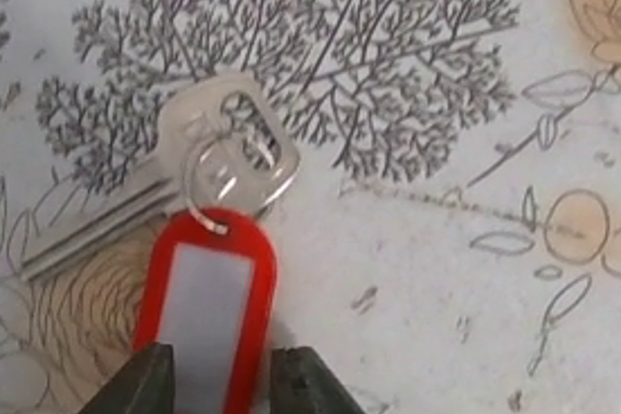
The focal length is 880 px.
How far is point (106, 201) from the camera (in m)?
0.156
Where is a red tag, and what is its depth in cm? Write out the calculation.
Pixel: (210, 282)
Opposite edges: (137, 333), (260, 360)
Size in pixels = sqrt((260 - 137)^2 + (360 - 333)^2) = 126 px
Actual size ≈ 2.2 cm
Distance from the camera = focal length * actual size / size in pixels = 880 * 2.2 / 126 = 15.4 cm
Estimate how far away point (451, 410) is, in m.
0.152
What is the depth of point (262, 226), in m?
0.155
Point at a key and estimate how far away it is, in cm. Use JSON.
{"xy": [228, 181], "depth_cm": 15.2}
